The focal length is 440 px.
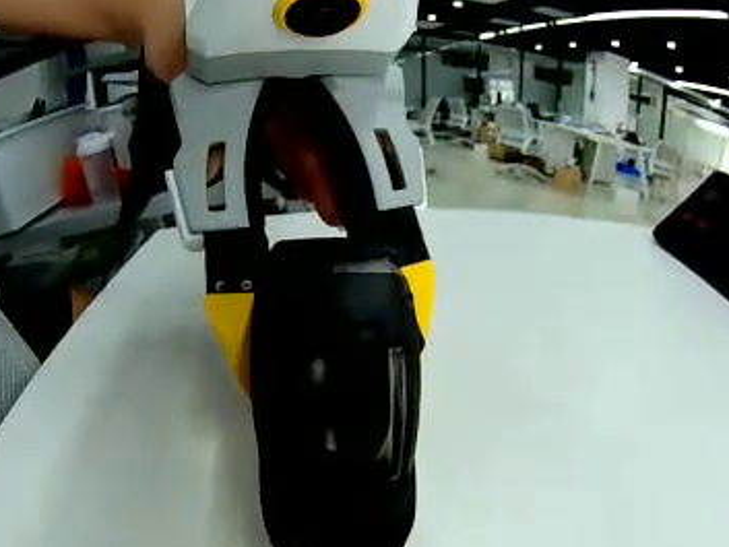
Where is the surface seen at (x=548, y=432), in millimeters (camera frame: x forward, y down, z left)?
(183, 71, -88)

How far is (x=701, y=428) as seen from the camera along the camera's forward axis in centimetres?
17.7

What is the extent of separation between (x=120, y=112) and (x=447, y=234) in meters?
1.007

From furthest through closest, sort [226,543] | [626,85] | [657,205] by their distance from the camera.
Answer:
[626,85], [657,205], [226,543]

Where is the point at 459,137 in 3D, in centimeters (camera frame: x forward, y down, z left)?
(530.0, -175.9, -119.6)

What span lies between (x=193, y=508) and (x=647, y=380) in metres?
0.252

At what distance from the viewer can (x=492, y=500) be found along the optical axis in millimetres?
149

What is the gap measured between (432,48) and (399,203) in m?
6.037

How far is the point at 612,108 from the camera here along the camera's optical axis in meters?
4.720

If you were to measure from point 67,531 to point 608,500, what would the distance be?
0.740ft

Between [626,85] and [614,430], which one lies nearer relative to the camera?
[614,430]

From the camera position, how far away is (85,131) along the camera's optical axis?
109.5cm

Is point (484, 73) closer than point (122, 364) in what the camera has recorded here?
No

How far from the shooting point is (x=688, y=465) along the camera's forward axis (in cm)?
15.4

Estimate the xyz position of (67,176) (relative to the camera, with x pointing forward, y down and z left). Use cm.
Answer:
(101.9, -31.7, 82.6)

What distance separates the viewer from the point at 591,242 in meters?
0.449

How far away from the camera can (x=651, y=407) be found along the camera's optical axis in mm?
195

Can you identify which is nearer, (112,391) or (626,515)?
(626,515)

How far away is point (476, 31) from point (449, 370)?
19.920 feet

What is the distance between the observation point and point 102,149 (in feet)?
3.064

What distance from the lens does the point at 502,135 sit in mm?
4674

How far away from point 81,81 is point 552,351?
9.578 ft

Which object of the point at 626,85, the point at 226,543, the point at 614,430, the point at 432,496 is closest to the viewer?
the point at 226,543
